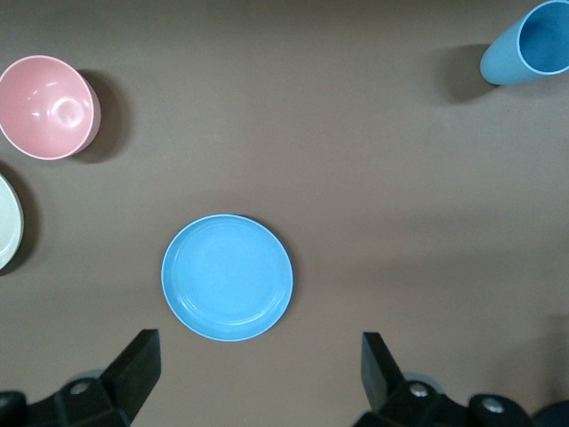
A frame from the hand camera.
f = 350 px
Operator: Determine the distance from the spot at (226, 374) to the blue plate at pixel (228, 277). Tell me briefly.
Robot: Best guess: 170 millimetres.
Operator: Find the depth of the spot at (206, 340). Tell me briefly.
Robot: Roughly 558 millimetres.
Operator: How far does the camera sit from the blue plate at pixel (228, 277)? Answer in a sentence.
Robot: I'd estimate 538 millimetres.
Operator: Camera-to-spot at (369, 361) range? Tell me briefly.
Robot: Depth: 132 millimetres.
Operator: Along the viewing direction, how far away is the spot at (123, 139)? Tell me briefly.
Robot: Looks like 514 millimetres.
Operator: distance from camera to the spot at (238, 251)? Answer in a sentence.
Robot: It's about 531 millimetres away.
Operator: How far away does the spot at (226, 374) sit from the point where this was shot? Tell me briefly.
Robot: Approximately 566 millimetres.
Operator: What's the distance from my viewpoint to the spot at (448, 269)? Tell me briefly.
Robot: 528 millimetres, roughly.
